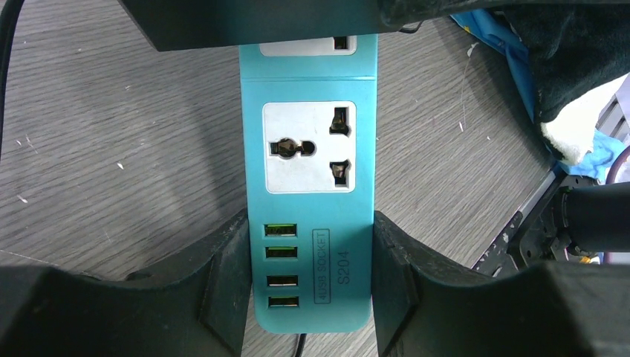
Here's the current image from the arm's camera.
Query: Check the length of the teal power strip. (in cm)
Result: 11
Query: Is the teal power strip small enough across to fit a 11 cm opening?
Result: Yes
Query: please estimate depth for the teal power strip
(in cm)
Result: 12
